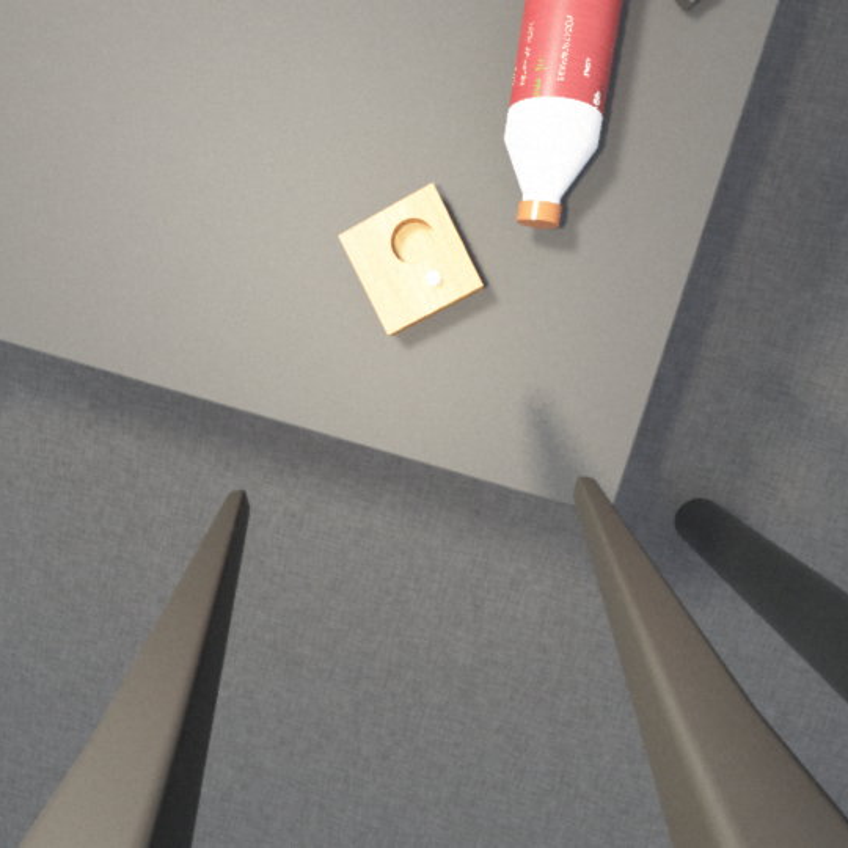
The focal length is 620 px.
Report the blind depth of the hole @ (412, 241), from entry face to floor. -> 18mm
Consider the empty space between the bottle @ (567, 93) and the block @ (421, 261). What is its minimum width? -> 41mm
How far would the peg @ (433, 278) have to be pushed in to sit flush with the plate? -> 7mm
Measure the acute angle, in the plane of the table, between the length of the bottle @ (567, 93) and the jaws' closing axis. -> 80°
